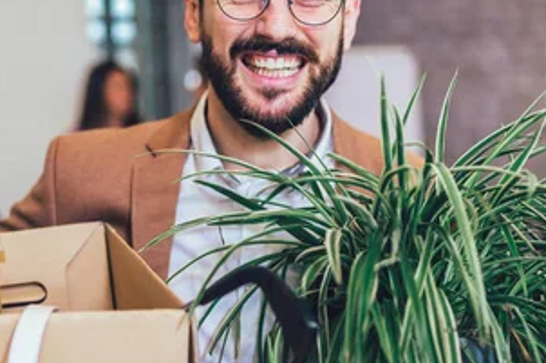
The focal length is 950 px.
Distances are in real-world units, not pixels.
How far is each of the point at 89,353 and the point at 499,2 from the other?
5.65m

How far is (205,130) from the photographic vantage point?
4.65 feet

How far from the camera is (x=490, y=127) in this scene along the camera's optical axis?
6.17m

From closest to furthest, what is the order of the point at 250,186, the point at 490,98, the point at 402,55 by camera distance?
the point at 250,186
the point at 402,55
the point at 490,98

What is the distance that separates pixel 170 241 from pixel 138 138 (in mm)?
198

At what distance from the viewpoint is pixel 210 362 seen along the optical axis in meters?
1.23

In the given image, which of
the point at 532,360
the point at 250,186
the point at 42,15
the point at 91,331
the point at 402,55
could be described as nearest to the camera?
the point at 91,331

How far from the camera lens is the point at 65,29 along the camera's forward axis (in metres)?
4.66

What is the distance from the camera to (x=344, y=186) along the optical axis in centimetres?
101

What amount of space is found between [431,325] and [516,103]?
18.0 ft

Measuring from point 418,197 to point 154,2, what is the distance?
209 inches

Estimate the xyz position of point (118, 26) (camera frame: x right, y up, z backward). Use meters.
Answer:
(-0.92, 0.93, -5.61)

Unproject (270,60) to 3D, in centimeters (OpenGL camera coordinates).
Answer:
(0, 15, -121)

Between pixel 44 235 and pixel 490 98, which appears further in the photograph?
pixel 490 98

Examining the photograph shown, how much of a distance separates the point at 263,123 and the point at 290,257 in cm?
28

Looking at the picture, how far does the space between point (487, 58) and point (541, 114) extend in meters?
5.28

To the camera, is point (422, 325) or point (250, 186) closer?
point (422, 325)

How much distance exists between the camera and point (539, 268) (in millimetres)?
1012

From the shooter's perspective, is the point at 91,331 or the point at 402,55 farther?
the point at 402,55

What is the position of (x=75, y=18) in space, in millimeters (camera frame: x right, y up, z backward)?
(-998, 823, -4710)

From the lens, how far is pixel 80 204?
138 centimetres

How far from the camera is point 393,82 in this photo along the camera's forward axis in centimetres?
290

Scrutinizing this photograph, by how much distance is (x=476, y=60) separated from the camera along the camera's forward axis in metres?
6.21
